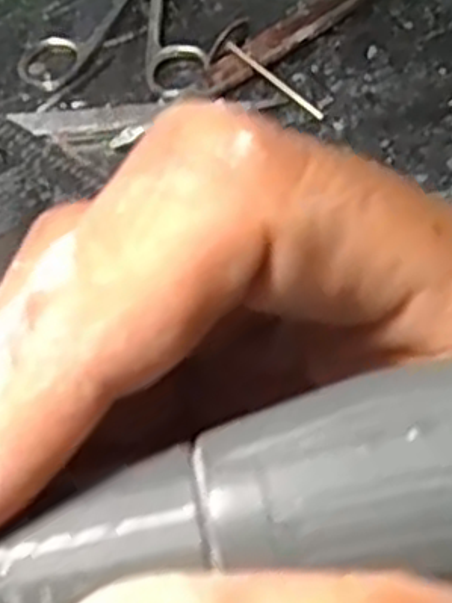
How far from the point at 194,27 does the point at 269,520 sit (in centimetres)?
31.6

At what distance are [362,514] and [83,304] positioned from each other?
34 millimetres

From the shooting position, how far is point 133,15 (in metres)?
0.383

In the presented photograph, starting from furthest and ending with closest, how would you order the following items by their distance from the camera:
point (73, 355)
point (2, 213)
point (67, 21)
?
point (67, 21) → point (2, 213) → point (73, 355)

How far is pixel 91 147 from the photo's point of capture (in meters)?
0.336

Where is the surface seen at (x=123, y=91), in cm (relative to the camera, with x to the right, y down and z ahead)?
(-3.8, -7.8, 35.8)

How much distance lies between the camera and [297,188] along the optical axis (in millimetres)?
99

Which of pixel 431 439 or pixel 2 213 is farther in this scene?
pixel 2 213

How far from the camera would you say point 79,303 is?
3.75 inches

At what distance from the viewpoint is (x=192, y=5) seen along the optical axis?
0.394m

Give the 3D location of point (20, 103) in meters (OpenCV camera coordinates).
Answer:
(-0.075, -0.073, 0.355)

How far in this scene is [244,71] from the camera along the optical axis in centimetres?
34.8

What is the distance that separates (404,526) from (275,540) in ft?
0.042

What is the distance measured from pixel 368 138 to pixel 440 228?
0.754 feet

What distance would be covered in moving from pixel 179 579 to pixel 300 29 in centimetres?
29.9

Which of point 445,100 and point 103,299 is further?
point 445,100

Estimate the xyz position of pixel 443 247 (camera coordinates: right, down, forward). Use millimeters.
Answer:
(25, -6, 111)

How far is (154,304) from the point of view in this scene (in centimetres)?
9.6

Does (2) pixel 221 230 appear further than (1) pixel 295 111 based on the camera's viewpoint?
No

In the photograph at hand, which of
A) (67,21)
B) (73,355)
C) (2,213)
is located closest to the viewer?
(73,355)

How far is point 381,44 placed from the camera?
0.368 metres

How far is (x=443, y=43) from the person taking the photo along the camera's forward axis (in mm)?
366
